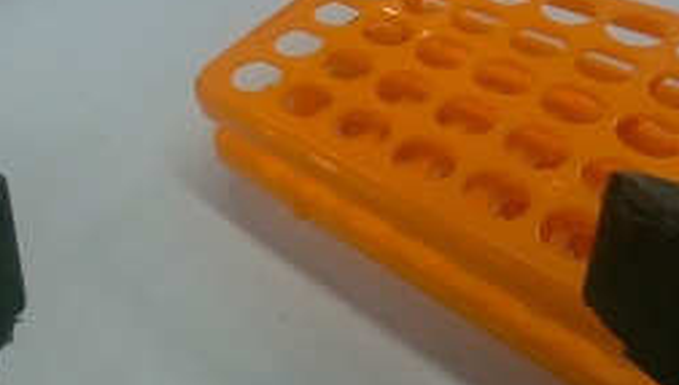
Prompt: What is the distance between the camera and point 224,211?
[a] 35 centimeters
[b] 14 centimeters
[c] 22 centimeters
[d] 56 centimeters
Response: c

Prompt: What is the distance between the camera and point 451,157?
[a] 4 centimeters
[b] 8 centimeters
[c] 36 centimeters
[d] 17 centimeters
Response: d

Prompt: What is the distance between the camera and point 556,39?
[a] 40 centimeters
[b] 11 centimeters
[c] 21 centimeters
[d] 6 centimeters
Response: c

